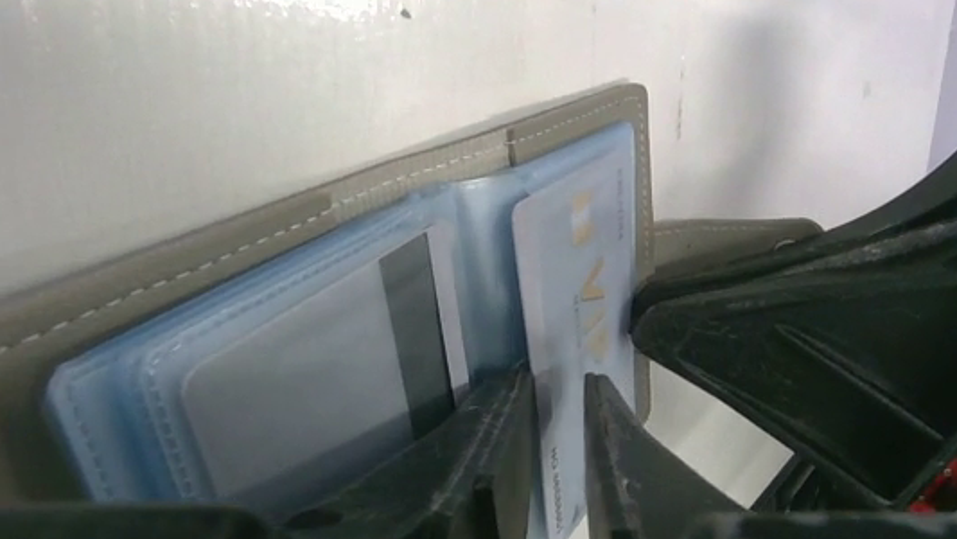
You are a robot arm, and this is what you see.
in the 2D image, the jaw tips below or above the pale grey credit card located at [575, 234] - below
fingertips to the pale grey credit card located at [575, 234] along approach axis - 3.0 centimetres
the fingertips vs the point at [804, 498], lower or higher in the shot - higher
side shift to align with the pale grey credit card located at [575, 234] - right: 0.4 centimetres
